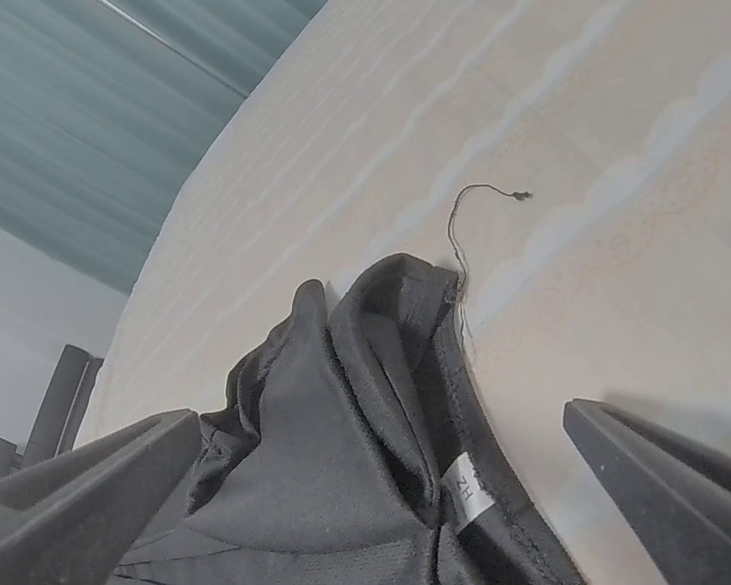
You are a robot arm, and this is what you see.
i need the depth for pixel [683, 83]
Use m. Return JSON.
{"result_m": 0.109}
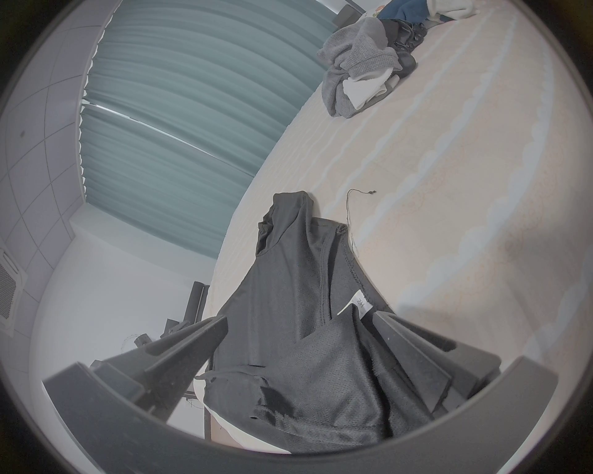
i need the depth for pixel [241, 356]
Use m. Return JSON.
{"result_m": 0.251}
